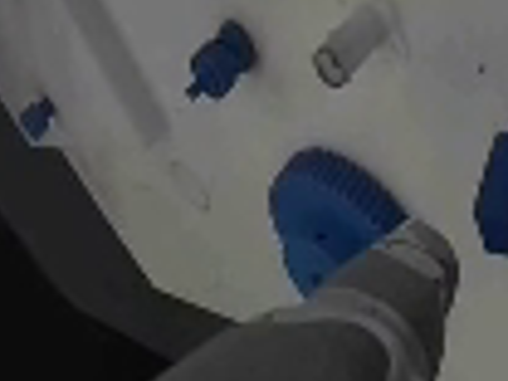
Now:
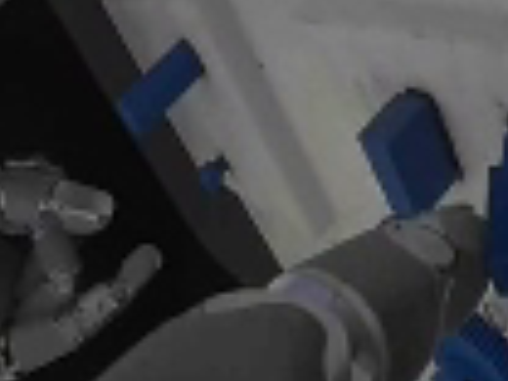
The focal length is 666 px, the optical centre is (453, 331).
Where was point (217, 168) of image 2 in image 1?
[40, 114]
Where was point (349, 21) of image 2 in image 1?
out of view
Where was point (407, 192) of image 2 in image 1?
out of view
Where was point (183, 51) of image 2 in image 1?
out of view
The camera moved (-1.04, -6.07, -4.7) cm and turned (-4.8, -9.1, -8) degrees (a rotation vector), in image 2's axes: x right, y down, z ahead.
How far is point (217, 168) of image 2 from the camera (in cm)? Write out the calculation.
Match in image 1: (40, 114)
Lens distortion: too large to triangulate
Estimated depth ≈ 33.2 cm
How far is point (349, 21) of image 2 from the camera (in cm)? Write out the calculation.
Match in image 1: out of view, so can't triangulate
Estimated depth ≈ 16.7 cm
